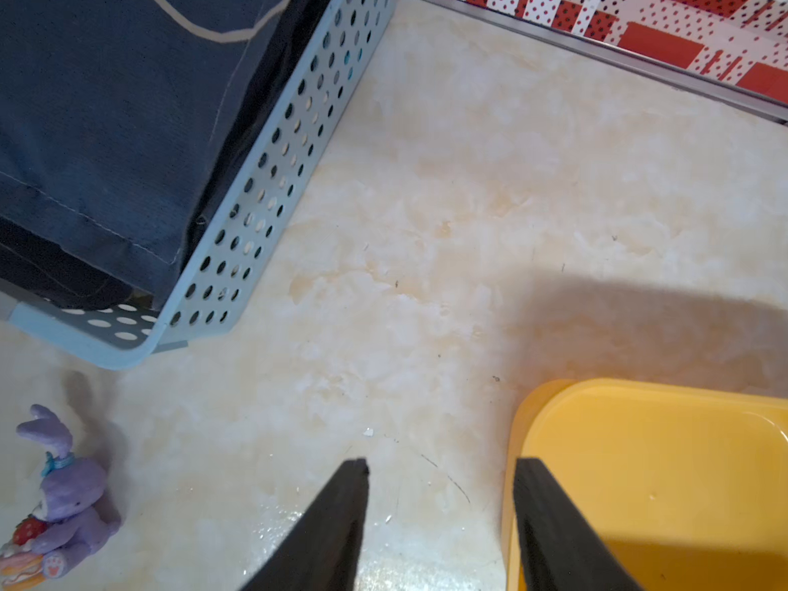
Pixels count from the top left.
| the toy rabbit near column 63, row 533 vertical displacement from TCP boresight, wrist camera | 0.120 m down |
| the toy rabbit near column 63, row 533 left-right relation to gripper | left |
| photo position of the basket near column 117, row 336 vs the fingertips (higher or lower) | higher |
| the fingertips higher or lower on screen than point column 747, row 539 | higher |
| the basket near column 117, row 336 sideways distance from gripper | 0.157 m to the left |
